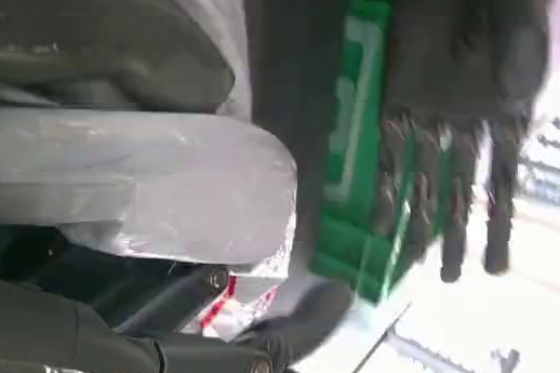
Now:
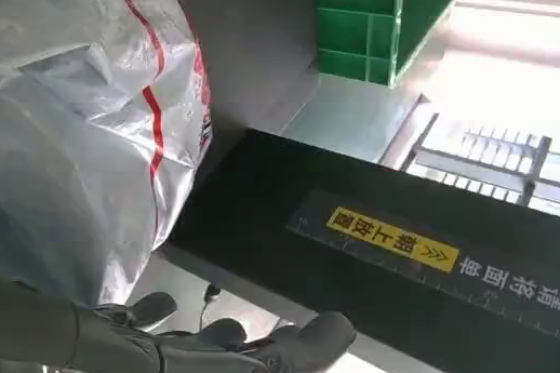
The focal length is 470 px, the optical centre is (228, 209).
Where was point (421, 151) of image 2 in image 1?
[393, 335]
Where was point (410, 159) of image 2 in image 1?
[382, 341]
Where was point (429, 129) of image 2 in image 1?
[404, 314]
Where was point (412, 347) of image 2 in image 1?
out of view
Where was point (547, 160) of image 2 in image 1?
out of view
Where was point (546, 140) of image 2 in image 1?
[516, 351]
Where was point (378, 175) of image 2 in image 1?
out of view
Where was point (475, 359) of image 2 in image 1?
out of view
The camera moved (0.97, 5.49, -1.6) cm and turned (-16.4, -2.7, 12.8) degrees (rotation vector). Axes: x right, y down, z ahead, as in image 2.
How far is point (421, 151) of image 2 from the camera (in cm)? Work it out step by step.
In image 1: (393, 335)
Lens distortion: small
Corrected for the turn = (393, 335) rotated by (16.4, 2.7, -12.8) degrees = (423, 158)
Parallax in y = 158 - 151 = 7 px, too small to triangulate
Estimated depth ≈ 284.0 cm
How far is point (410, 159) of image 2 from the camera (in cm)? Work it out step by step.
In image 1: (382, 341)
Lens distortion: small
Corrected for the turn = (382, 341) rotated by (16.4, 2.7, -12.8) degrees = (413, 166)
Parallax in y = 166 - 159 = 7 px, too small to triangulate
Estimated depth ≈ 284.2 cm
